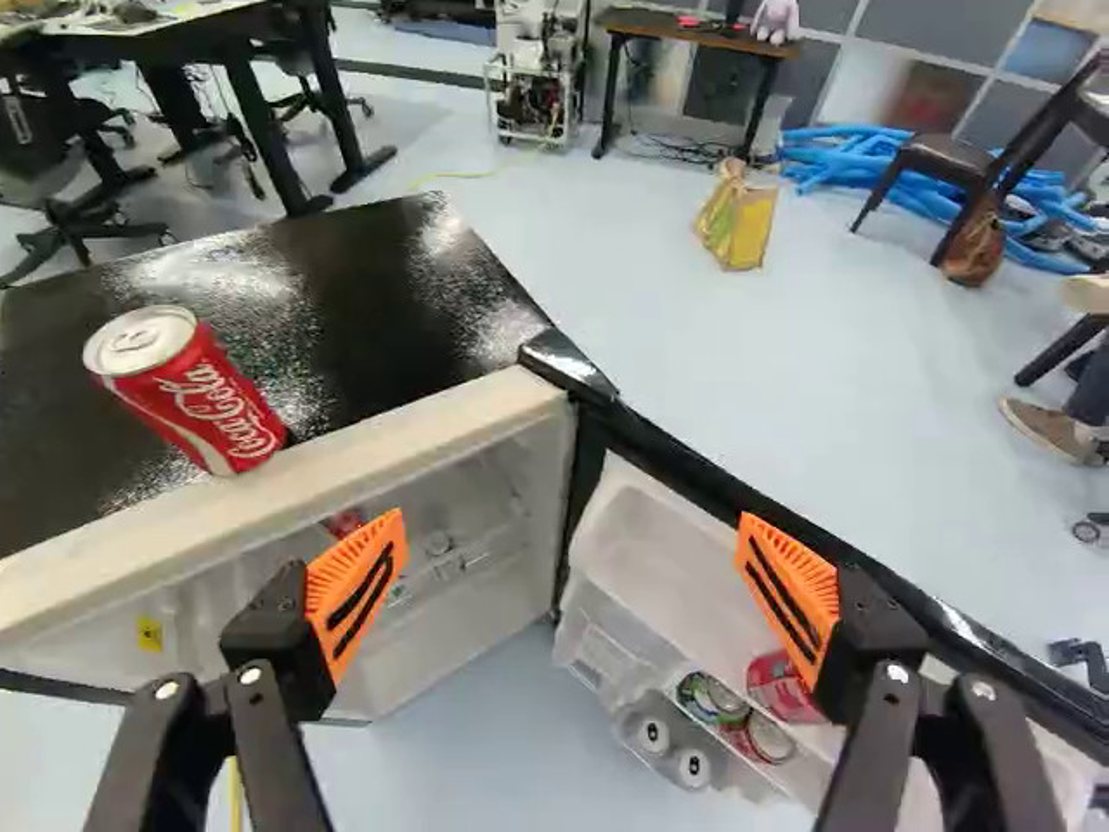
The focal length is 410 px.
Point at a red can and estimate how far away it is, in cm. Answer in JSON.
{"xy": [188, 390], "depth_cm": 24.4}
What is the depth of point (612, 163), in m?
2.619
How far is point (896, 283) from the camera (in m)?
2.016
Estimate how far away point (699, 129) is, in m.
2.784
